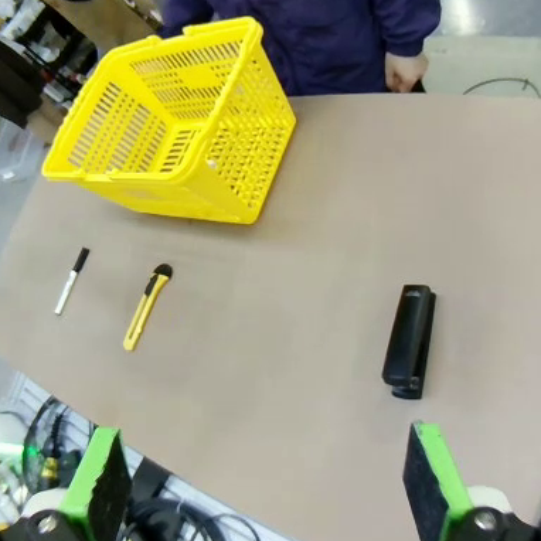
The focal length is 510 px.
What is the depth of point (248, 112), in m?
0.640
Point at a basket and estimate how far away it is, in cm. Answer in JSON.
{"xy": [176, 125], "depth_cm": 91.0}
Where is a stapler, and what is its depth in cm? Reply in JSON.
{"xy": [411, 339], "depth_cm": 50.0}
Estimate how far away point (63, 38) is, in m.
2.836
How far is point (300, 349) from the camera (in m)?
0.618
